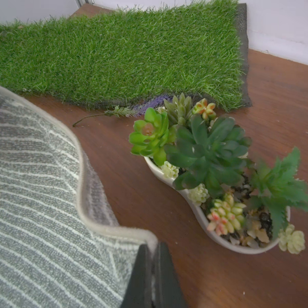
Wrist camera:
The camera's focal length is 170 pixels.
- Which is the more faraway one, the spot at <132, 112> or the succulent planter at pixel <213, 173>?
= spot at <132, 112>
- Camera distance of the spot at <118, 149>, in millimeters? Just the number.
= 247
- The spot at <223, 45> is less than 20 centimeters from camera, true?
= No.
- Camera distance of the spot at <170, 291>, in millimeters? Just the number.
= 62
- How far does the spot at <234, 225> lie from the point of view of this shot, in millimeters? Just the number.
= 122
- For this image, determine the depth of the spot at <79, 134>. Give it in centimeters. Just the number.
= 26.8
